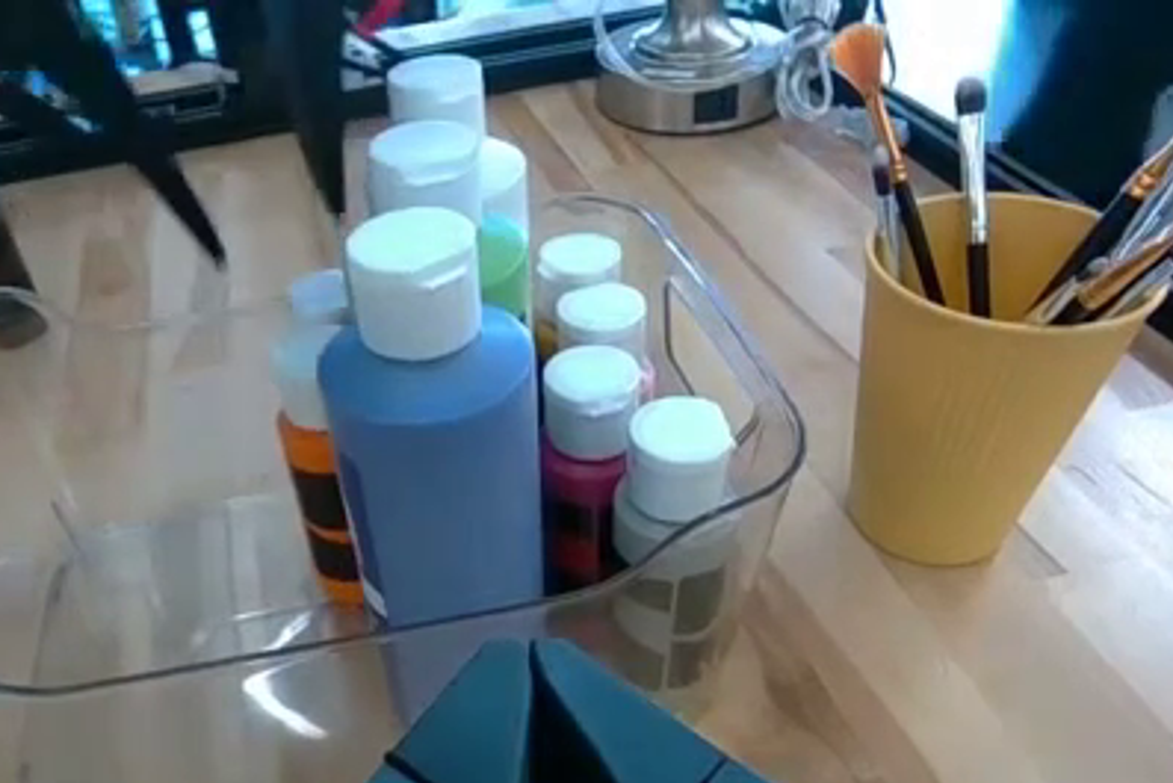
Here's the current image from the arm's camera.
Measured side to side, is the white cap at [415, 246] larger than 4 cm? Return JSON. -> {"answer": false}
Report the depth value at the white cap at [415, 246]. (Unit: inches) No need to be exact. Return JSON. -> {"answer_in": 8}
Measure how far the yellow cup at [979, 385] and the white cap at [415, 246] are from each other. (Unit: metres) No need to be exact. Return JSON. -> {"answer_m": 0.18}
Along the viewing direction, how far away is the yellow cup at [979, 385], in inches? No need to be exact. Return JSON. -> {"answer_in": 11}
